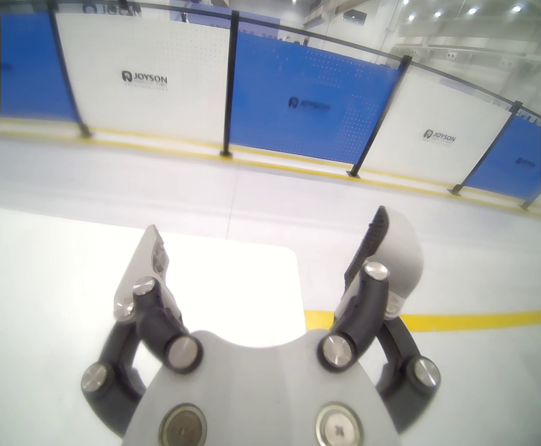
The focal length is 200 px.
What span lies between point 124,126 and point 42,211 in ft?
3.784

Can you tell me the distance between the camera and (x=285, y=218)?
1528 mm

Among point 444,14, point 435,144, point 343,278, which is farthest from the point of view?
point 435,144

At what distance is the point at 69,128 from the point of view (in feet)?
6.530

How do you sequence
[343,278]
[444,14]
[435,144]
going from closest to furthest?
[343,278] → [444,14] → [435,144]

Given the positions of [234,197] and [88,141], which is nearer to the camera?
[234,197]

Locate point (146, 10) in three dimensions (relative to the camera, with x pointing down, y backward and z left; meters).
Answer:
(-1.566, -1.401, 0.913)

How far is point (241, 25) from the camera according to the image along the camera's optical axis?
1501 millimetres

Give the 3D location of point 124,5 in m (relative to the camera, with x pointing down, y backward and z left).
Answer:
(-1.600, -1.371, 1.072)

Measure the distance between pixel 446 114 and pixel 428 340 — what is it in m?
2.122

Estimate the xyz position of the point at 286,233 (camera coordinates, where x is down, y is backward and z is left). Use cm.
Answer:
(12.4, -142.1, -14.0)

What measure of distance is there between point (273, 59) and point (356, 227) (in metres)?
1.533

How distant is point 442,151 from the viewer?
7.134 feet

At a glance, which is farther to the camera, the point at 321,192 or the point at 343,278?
the point at 321,192

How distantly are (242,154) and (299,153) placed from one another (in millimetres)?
604

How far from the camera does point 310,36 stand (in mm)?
1558

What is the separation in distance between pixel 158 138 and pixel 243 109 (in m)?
0.951

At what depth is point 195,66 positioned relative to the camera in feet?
5.433

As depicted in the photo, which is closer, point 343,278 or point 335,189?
point 343,278

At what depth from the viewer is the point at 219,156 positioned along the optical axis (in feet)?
6.634

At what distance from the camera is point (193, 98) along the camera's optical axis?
1826 mm

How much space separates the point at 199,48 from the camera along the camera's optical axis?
1576mm

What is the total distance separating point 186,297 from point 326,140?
2.100m
